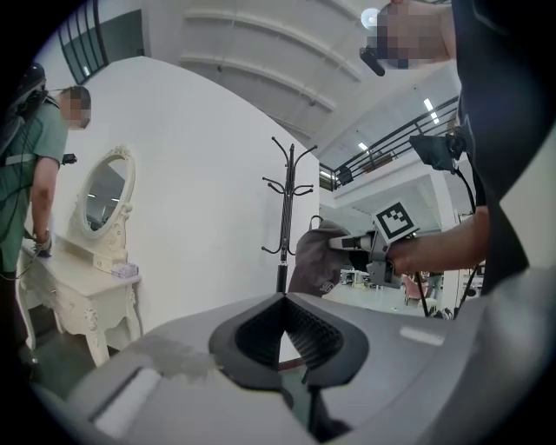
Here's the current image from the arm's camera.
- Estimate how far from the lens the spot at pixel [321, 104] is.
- around 3523 mm
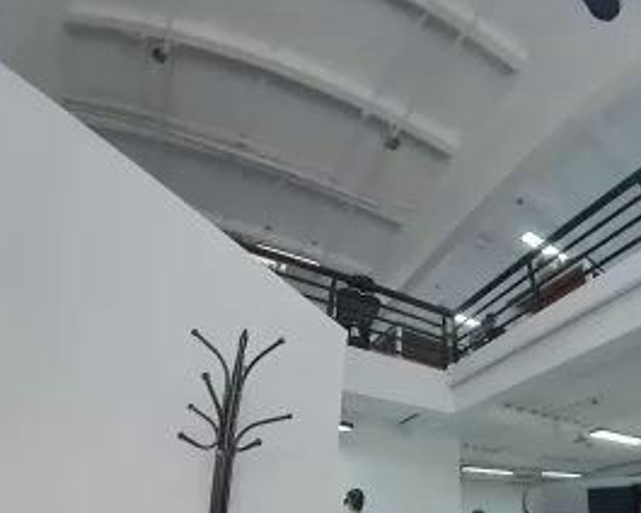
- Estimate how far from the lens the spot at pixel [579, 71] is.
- around 3505 mm
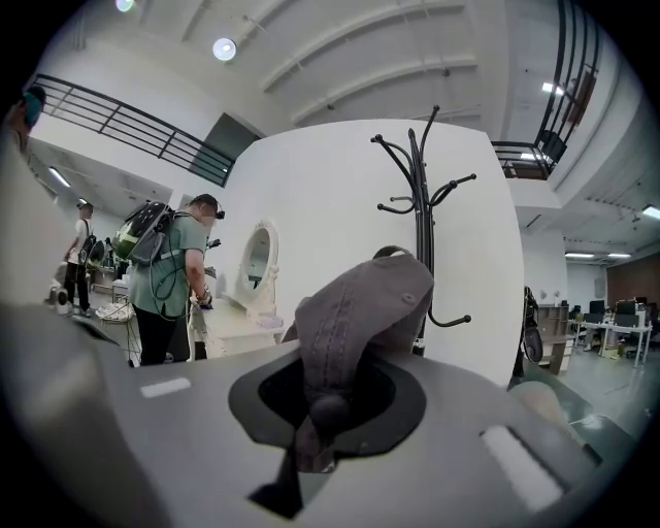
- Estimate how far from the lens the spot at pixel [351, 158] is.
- around 1011 mm
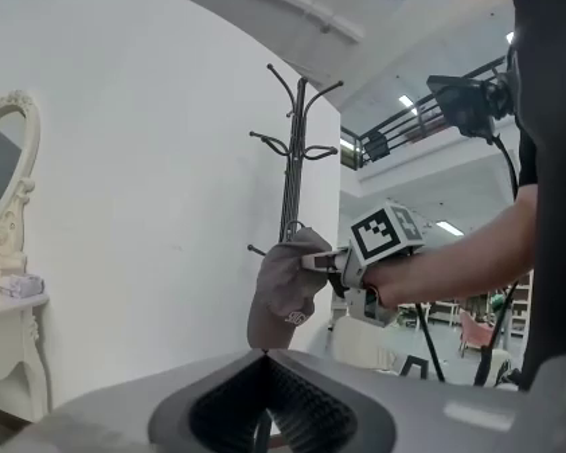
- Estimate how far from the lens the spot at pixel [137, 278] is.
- around 623 mm
